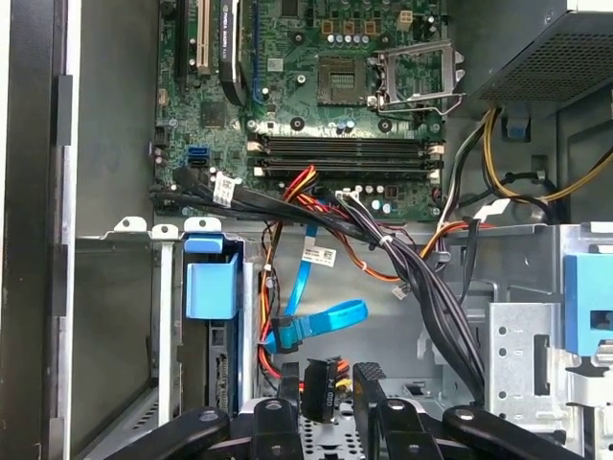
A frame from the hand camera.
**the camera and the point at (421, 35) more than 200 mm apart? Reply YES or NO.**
YES

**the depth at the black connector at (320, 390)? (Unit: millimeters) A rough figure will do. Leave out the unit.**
158

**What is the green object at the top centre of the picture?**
It is a computer motherboard.

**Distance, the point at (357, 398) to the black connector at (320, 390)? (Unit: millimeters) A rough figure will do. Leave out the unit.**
19

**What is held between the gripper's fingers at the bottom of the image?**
A small black connector

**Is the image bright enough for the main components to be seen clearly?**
Yes, the scene is sufficiently well lit for the main components to be seen clearly.

